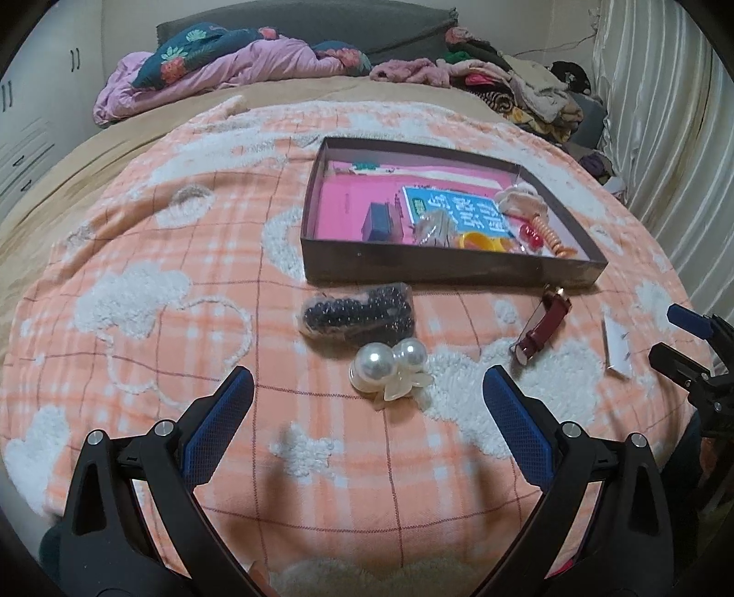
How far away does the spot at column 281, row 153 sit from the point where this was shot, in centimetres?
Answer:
35.5 cm from the camera.
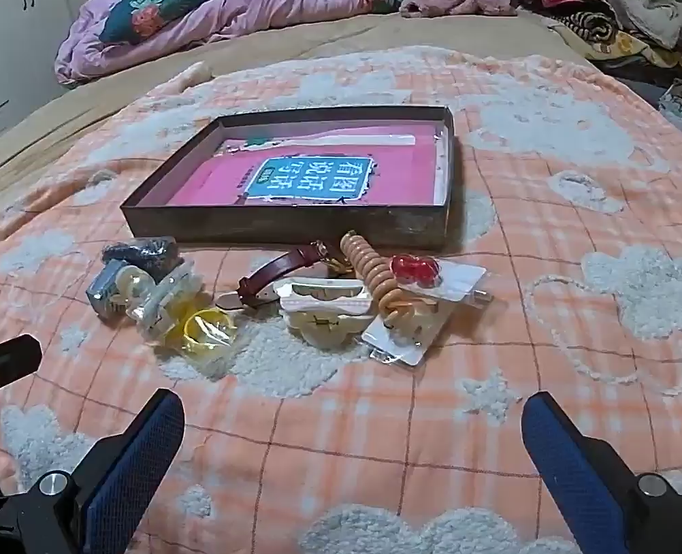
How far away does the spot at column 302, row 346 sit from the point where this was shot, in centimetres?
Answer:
27.6 cm from the camera.
